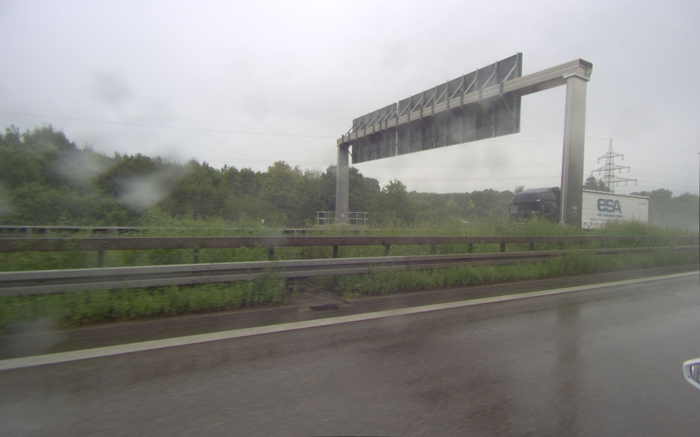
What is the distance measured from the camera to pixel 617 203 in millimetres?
30222

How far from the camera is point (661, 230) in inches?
629

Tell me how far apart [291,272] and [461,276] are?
4.07 meters

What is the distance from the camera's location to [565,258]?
10500 millimetres

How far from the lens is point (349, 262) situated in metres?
7.17

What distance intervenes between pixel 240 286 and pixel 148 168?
5276cm

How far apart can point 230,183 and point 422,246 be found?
5561 cm

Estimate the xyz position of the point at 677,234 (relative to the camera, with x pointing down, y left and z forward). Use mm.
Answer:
(557, -14402, 15912)

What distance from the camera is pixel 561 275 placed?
10.1m

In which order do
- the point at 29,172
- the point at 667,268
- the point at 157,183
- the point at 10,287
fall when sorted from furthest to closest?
the point at 157,183, the point at 29,172, the point at 667,268, the point at 10,287

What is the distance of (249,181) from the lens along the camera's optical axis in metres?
59.9

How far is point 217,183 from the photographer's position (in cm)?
6127

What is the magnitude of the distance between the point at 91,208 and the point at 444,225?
81.3 feet

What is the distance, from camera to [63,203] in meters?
23.6

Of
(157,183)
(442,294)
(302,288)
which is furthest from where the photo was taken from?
(157,183)

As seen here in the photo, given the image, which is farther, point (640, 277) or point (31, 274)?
point (640, 277)

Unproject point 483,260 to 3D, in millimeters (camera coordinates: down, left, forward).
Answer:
(944, -3311, 9063)

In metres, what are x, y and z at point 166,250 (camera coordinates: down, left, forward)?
(0.47, 3.14, 6.04)

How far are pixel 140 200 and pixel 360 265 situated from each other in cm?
2476

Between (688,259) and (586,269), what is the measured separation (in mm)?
7882

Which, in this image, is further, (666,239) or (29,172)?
(29,172)

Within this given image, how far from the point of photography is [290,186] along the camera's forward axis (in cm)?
5220

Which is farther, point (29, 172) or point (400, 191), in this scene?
point (400, 191)
